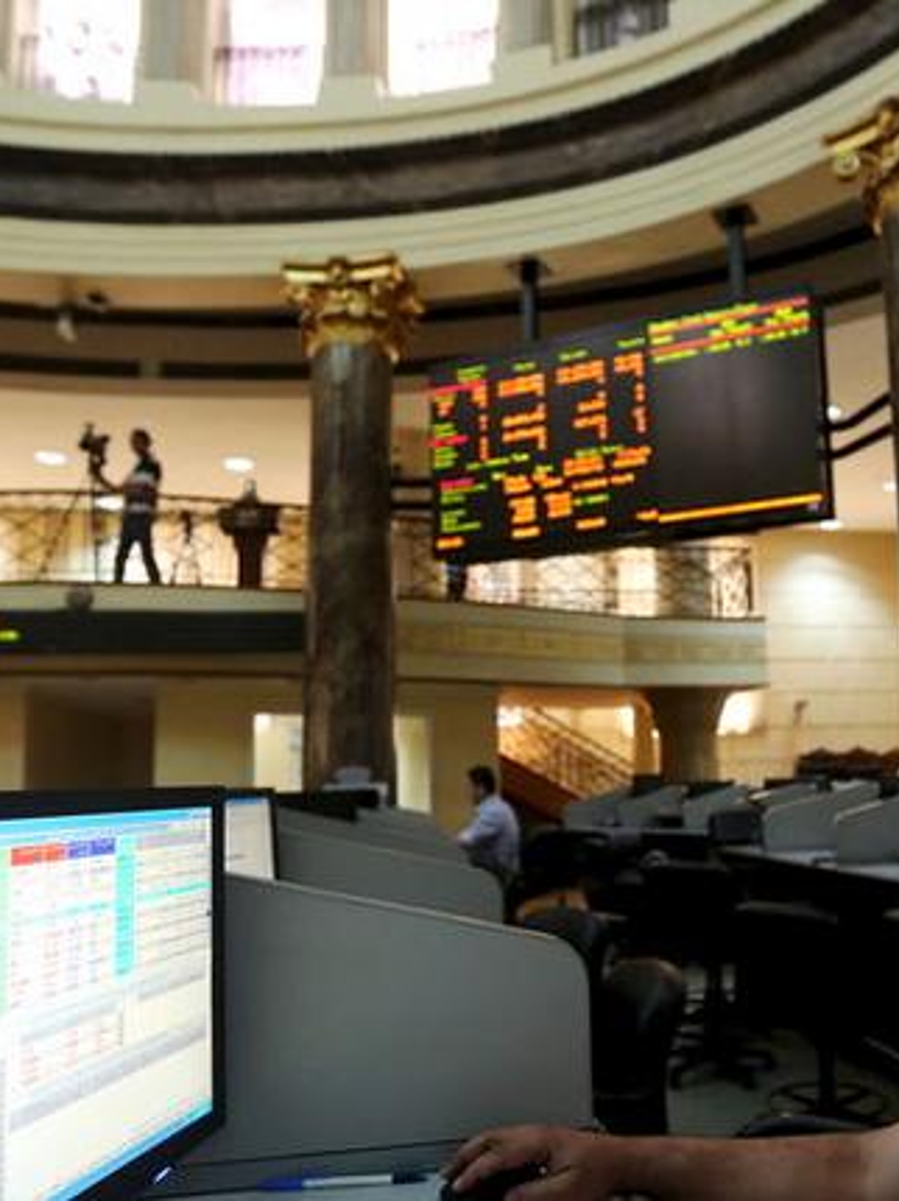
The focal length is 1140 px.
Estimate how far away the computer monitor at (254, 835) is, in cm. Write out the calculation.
Opposite edges: (249, 789), (251, 877)
True size ≈ 18.1 cm
Apparent size = √((251 - 249)² + (877 - 789)²) = 88 px
Depth = focal length × true size / apparent size = 1140 × 18.1 / 88 = 234.5 cm
